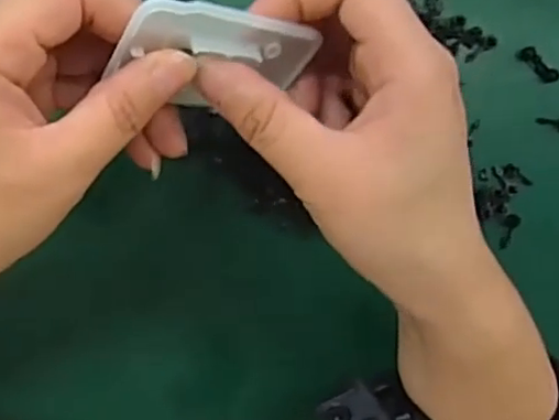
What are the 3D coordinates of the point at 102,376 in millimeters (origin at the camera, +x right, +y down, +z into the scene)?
(-85, 80, 323)

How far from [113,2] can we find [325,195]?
9.0 cm

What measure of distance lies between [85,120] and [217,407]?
0.579 feet

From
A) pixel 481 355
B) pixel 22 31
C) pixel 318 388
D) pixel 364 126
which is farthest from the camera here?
pixel 318 388

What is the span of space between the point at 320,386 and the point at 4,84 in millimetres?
201

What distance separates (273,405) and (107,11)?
0.202 m

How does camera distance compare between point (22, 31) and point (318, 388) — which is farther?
point (318, 388)

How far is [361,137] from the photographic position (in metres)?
0.223

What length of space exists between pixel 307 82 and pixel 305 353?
133 millimetres

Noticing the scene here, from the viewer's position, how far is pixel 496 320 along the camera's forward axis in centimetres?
24.5

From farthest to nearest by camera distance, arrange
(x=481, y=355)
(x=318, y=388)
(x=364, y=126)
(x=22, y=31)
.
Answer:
(x=318, y=388) → (x=481, y=355) → (x=364, y=126) → (x=22, y=31)

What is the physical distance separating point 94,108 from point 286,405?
181 millimetres

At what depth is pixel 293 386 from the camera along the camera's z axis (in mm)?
327

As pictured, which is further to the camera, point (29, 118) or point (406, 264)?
point (406, 264)

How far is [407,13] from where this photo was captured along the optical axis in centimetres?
22.2

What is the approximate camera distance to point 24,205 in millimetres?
201

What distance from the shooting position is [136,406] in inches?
12.81

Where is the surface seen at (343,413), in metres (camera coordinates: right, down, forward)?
(0.026, 0.084, 0.286)

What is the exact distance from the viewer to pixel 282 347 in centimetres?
32.8

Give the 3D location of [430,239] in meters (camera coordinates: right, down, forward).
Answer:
(0.048, 0.010, 0.227)

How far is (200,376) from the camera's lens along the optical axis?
33.1 cm

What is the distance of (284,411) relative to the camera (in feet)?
1.072
